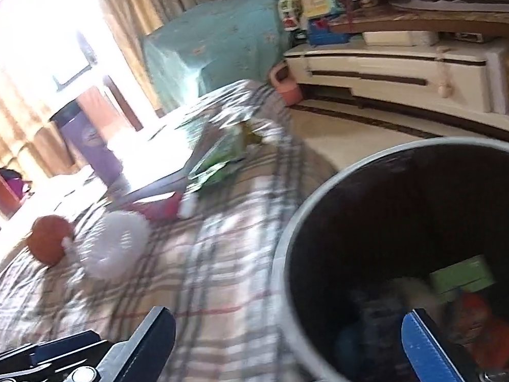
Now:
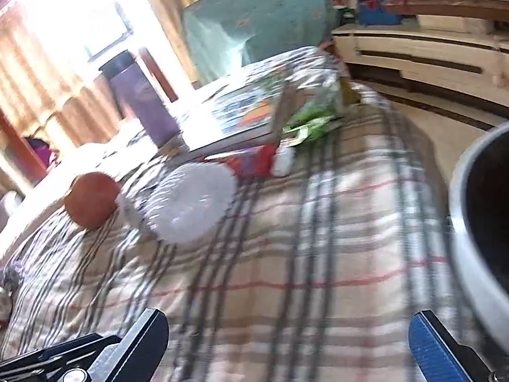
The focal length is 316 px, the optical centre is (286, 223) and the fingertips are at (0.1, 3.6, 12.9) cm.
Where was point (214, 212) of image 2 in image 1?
[133, 252]
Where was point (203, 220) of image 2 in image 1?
[124, 259]
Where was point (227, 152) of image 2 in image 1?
[152, 196]
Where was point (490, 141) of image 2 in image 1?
[344, 178]
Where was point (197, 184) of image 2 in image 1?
[116, 231]
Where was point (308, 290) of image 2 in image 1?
[186, 318]
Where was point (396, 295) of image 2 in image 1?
[241, 322]
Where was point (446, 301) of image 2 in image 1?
[271, 329]
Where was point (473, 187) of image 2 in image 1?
[320, 224]
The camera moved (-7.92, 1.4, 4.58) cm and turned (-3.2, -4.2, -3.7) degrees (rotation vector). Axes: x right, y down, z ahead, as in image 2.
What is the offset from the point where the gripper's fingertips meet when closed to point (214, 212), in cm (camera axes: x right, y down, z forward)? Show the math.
Match in image 1: (133, 252)
Lens distortion: too large to triangulate
Depth by eye ≈ 27.9 cm
Right of the camera = (x - centre x) * depth / focal length = (214 - 286) * 27.9 / 316 = -6.4 cm
Down from the camera = (y - centre y) * depth / focal length = (212 - 223) * 27.9 / 316 = -1.0 cm
Offset = (right, down, depth) - fingertips = (-6.4, -1.0, 27.9) - (0.1, 3.6, 12.9) = (-6.5, -4.6, 15.0) cm
Would the fingertips close on that exact spot? no
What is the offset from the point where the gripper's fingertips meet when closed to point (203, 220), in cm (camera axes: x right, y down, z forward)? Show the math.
Match in image 1: (124, 259)
Lens distortion: too large to triangulate
Depth by eye ≈ 27.3 cm
Right of the camera ≈ -7.4 cm
Down from the camera ≈ -0.3 cm
Offset = (right, down, depth) - fingertips = (-7.4, -0.3, 27.3) - (0.1, 3.6, 12.9) = (-7.5, -3.9, 14.4) cm
Would the fingertips close on that exact spot? no
